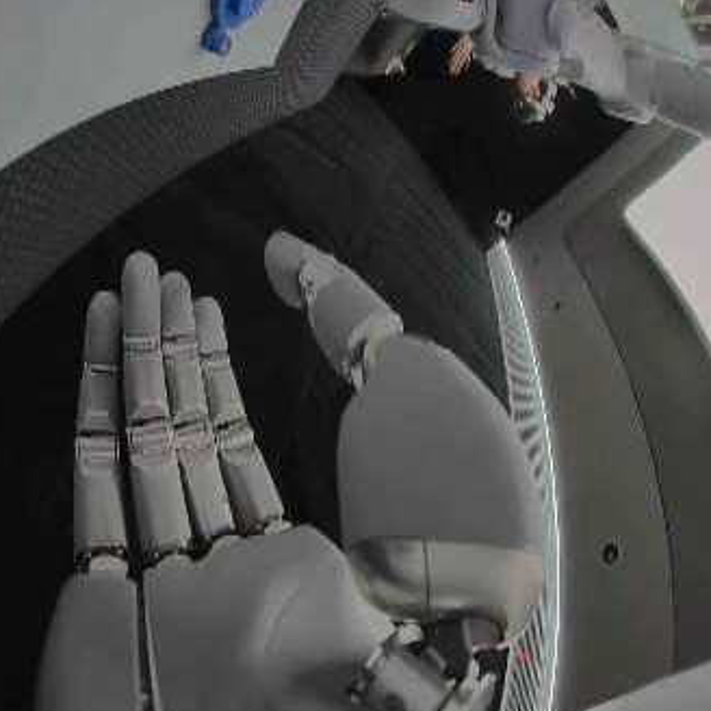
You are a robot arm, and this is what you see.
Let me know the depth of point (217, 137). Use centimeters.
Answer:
31.7 centimeters
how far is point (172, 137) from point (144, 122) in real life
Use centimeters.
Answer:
5.8 centimeters
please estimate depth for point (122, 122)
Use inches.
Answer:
5.8 inches
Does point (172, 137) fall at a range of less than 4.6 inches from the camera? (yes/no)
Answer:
no
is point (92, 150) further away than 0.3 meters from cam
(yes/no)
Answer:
no
